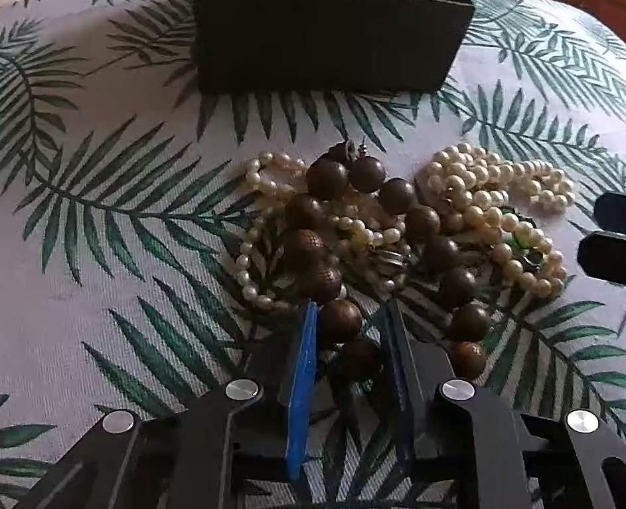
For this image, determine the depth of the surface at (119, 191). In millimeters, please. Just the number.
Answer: 149
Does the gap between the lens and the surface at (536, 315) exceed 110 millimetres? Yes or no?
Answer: yes
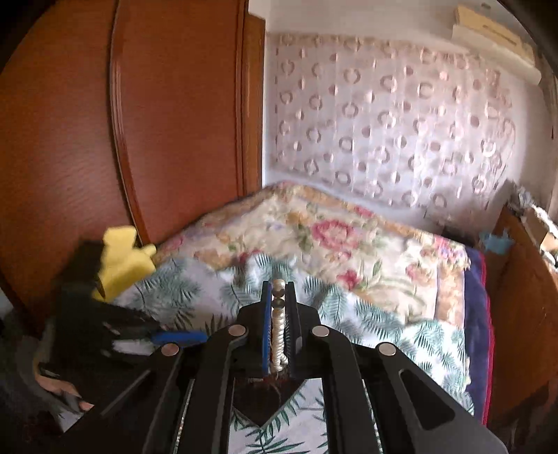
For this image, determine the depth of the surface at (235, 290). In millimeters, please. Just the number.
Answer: 391
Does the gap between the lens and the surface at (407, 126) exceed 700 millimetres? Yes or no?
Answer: yes
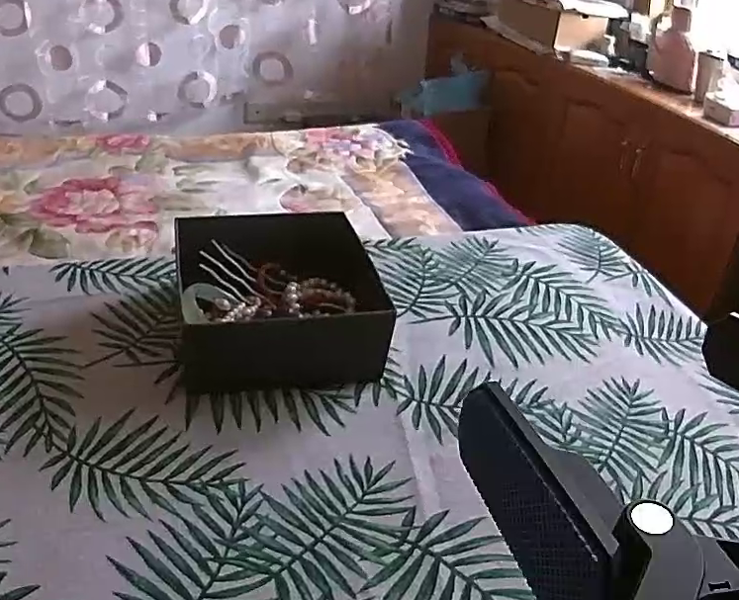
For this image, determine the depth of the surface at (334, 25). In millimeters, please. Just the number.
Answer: 2104
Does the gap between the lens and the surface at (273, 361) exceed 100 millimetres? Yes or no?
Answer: yes
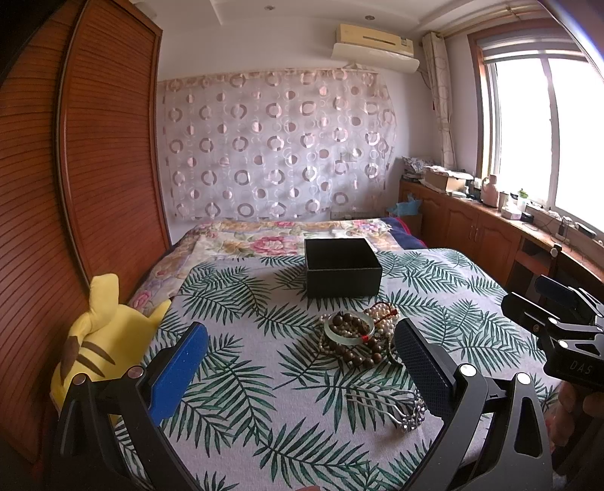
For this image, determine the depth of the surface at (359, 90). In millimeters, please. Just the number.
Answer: 1764
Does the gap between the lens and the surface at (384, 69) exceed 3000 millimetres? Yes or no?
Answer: no
